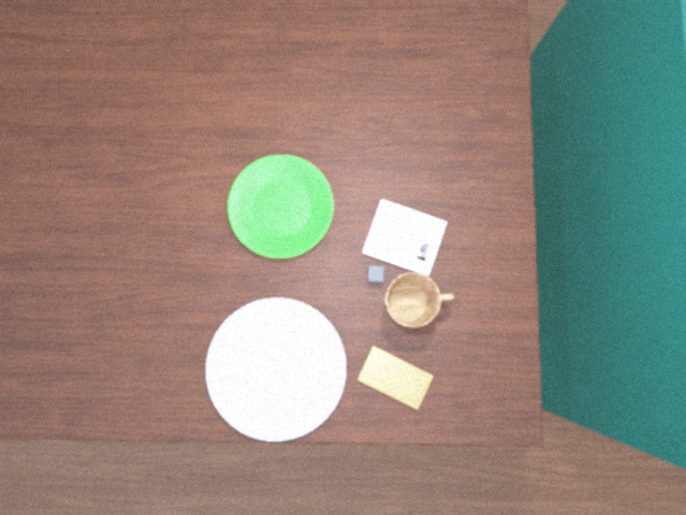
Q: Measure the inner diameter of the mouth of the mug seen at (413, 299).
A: 3.6 inches.
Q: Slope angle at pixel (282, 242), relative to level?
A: 22°.
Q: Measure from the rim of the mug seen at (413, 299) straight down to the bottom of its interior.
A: 4.0 inches.
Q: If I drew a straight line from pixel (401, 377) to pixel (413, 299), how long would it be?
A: 5.9 inches.
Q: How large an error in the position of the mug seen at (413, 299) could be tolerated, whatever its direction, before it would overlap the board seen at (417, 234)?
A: 0.8 inches.
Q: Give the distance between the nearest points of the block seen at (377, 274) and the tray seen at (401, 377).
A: 4.8 inches.
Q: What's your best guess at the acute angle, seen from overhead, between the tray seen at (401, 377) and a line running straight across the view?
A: 26°.
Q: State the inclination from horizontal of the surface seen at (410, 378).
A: 1°.
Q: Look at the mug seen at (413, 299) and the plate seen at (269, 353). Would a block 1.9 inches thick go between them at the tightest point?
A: Yep.
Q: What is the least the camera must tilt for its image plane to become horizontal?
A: 7°.
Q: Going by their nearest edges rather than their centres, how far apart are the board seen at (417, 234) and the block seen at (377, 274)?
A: 0.5 inches.
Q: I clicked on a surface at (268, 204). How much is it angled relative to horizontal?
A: 0°.
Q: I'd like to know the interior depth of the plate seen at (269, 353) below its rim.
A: 0.6 inches.
